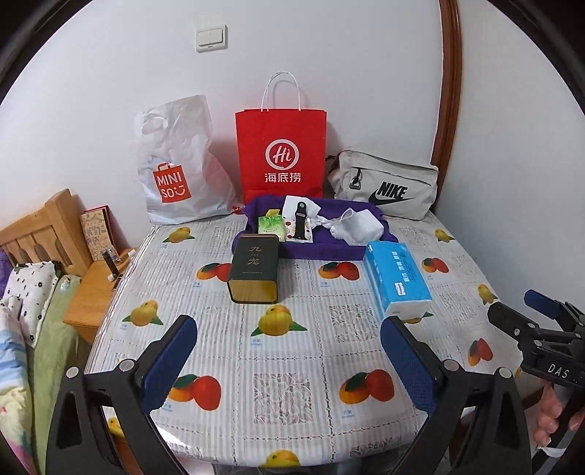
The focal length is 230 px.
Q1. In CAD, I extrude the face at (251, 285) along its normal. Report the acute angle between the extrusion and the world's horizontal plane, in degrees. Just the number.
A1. 3

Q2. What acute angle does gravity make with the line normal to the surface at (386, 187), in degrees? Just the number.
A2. 65

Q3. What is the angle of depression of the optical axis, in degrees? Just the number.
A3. 36

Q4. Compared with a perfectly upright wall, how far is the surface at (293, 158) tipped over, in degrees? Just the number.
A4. 0

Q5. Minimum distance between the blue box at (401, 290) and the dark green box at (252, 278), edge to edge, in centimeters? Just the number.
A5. 17.0

